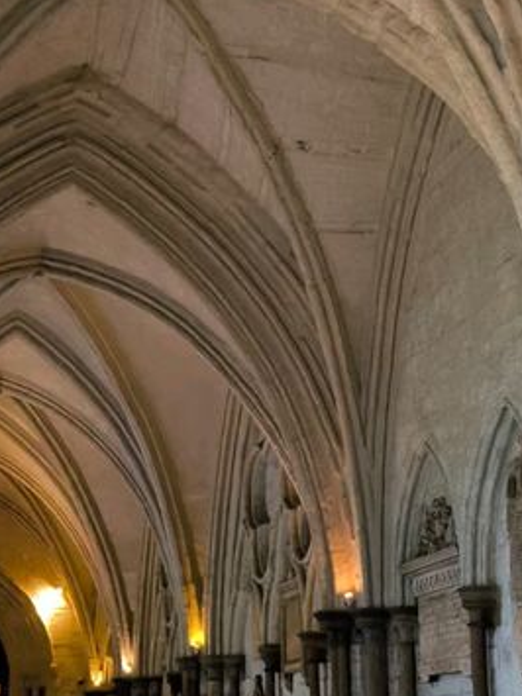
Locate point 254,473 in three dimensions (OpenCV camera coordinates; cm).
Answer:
(-8, 142, 1630)

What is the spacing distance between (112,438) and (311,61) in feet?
26.6

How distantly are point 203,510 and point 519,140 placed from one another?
34.9 feet

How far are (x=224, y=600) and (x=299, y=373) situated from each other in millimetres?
5636

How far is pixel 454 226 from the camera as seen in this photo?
10.4 meters

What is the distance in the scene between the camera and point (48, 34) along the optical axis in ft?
35.0

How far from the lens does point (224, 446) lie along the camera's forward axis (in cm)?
1676

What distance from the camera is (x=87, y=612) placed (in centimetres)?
2437

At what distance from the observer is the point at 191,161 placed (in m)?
11.6

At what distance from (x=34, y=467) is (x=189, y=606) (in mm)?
5519

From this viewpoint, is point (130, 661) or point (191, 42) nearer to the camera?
point (191, 42)

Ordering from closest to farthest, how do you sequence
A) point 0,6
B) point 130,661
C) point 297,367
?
1. point 0,6
2. point 297,367
3. point 130,661

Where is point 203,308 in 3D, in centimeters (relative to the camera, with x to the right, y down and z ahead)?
(-53, -36, 1331)

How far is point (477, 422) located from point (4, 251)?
5.62m

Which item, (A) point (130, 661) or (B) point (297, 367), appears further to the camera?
(A) point (130, 661)

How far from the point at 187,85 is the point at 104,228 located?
2514 millimetres

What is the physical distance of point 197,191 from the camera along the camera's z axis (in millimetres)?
11780

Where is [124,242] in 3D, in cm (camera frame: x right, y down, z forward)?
(-125, -96, 1322)

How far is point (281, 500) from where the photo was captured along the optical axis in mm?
15288

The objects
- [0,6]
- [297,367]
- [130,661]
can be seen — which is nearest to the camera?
[0,6]

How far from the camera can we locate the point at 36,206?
12693mm

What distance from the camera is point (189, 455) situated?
56.3 feet
